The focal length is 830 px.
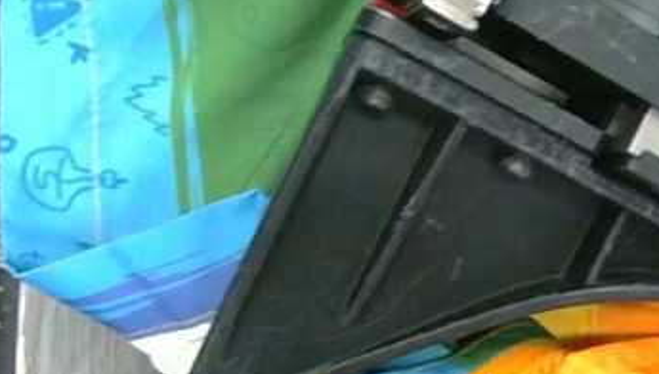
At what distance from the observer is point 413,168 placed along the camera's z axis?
151 mm

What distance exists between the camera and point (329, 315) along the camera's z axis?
0.523 ft

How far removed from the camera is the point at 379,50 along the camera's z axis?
140 mm

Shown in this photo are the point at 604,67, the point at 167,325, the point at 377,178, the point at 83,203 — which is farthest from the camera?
the point at 83,203

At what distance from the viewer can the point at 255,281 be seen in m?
0.16

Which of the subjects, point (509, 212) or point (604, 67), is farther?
point (509, 212)

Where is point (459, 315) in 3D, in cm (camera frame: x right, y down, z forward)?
(2.5, 2.5, 15.8)

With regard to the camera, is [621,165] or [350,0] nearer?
[621,165]

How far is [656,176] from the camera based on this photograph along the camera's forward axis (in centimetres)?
13.3

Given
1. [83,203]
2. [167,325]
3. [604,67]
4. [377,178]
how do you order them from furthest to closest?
[83,203] > [167,325] > [377,178] > [604,67]

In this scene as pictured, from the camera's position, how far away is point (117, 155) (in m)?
0.20

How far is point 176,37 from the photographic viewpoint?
0.21 m

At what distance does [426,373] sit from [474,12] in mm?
78

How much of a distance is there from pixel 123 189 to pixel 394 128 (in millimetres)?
80

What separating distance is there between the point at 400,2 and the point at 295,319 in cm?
6.1

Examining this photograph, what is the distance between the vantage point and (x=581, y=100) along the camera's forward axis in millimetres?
143

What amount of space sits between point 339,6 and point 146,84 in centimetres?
5.0

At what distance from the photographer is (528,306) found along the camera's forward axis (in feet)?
0.50

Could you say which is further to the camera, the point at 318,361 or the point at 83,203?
the point at 83,203

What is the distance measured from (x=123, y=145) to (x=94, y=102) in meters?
0.01

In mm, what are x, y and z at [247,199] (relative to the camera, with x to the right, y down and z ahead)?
(-15, 3, 172)

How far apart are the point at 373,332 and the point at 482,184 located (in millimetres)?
36

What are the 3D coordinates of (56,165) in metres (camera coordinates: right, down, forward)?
(-0.060, -0.004, 0.206)
